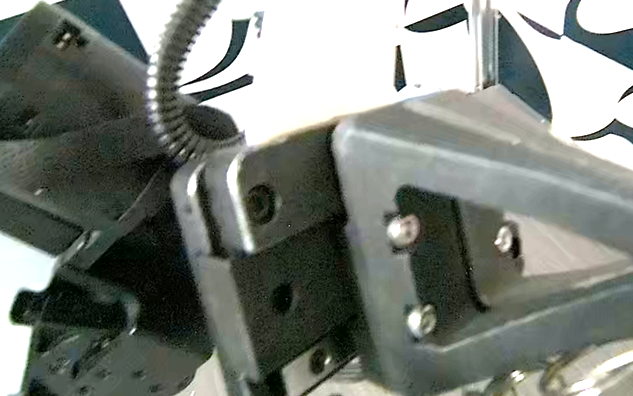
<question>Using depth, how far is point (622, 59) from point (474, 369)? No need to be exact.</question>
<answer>approx 538 mm</answer>
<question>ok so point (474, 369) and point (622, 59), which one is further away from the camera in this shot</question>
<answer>It's point (622, 59).</answer>
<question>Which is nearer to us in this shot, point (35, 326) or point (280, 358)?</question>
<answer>Point (280, 358), by the look of it.</answer>
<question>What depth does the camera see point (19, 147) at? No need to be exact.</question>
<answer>151 mm.</answer>
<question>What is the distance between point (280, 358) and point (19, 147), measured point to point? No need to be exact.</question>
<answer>Just about 97 mm.</answer>
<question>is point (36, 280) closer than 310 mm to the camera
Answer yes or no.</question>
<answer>yes</answer>
